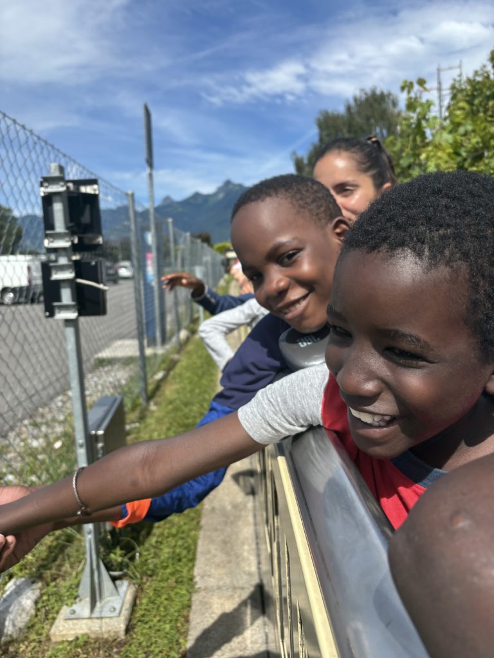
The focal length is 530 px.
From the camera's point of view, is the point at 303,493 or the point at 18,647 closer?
the point at 303,493

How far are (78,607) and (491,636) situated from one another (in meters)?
2.61

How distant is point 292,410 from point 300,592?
1.44ft

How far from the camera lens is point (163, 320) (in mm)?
8375

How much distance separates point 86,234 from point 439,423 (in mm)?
2109

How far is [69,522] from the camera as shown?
62.9 inches

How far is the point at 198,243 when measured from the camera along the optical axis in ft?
43.7

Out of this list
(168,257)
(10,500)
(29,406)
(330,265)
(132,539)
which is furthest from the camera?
(168,257)

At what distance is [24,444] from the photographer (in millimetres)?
4242

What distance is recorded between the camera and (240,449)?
54.8 inches

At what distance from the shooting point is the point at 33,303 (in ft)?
13.2

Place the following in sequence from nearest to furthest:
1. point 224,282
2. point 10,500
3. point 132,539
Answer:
point 10,500 → point 132,539 → point 224,282

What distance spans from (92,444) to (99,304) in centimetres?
77

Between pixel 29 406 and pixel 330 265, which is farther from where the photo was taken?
pixel 29 406

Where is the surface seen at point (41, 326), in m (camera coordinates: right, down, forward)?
(-3.21, -0.04, 8.26)

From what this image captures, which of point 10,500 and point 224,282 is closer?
point 10,500

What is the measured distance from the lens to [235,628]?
2578 mm

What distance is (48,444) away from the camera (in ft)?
11.7

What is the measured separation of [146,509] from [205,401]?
13.0 ft

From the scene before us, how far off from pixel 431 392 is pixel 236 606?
231 centimetres

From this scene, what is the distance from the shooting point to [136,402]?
5953 millimetres

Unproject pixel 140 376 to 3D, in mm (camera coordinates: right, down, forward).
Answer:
(-1189, 535, 5898)

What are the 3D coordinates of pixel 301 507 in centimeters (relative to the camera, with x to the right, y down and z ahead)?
(11, 35, 102)
